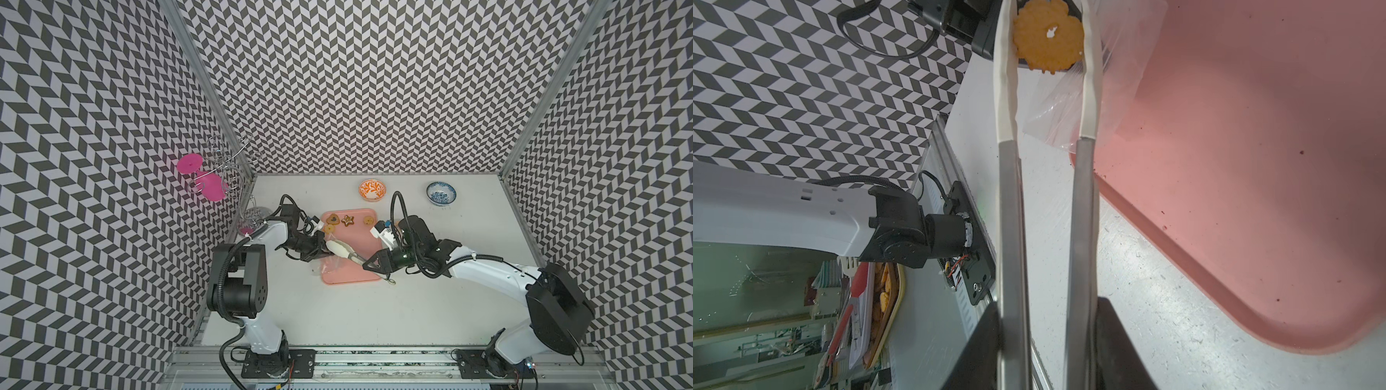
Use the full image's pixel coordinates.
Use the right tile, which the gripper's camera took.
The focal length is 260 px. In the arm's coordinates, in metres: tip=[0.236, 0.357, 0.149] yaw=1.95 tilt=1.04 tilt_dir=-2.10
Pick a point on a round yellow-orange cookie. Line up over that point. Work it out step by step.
Round yellow-orange cookie: pixel (1047, 36)
Spot straight below the gripper: (1176, 285)
Error right in the image: about 0.007 m (measured parallel to the ground, though from here the point appears left of the landing spot)
Error up in the image: about 0.108 m
Image right, in the arm's axes = (cos(yaw), sin(yaw)) = (cos(1.95), sin(1.95)) = (-0.370, 0.929)
Image up, in the arm's axes = (-sin(yaw), cos(yaw)) = (-0.929, -0.370)
Move = error right * image right + error up * image up = 0.007 * (-0.370, 0.929) + 0.108 * (-0.929, -0.370) = (-0.103, -0.033) m
Target = tip + move = (0.236, 0.357) + (-0.103, -0.033) = (0.133, 0.324) m
Distance to move = sqrt((-0.103)^2 + (-0.033)^2) = 0.108 m
Lined up already (within 0.02 m)? 0.108 >= 0.02, so no
